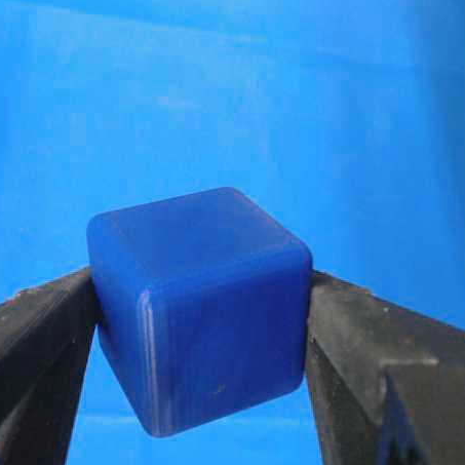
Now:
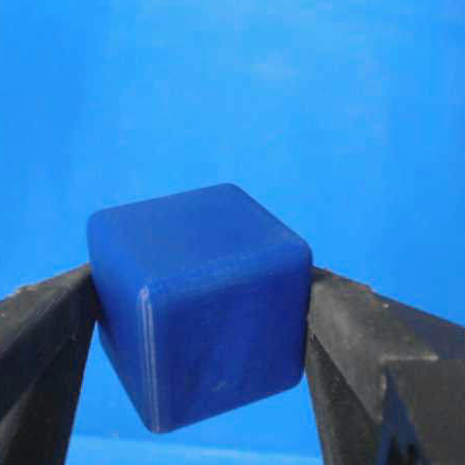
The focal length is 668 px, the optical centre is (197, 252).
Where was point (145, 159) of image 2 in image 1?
[62, 169]
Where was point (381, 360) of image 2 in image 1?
on the gripper
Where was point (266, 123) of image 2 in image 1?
[167, 133]
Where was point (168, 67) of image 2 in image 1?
[79, 89]
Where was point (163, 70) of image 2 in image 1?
[74, 92]
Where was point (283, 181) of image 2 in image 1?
[185, 181]
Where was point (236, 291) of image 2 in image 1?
moved
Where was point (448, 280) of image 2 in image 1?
[330, 256]
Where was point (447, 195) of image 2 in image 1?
[325, 185]
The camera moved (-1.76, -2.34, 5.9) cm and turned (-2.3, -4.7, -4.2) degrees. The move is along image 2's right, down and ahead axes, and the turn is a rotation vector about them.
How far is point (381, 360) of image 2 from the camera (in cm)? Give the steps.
Same point in image 1: it moves with the camera, so can't triangulate
Estimated depth ≈ 9.4 cm
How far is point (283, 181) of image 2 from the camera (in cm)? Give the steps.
Same point in image 1: (185, 181)
Lens distortion: small
Corrected for the turn = (185, 181) rotated by (2.3, 4.7, 4.2) degrees = (246, 155)
Shift in x = 246 - 283 = -37 px
Pixels from centre = 246 - 197 = 49 px
Depth = (focal length · move right - pixels from centre · move ahead) / shift = (668 · (-1.76) - 49 · 5.9) / (-37) = (-1175.68 - 289.1) / (-37) = -1464.78 / (-37) = 39.6 cm
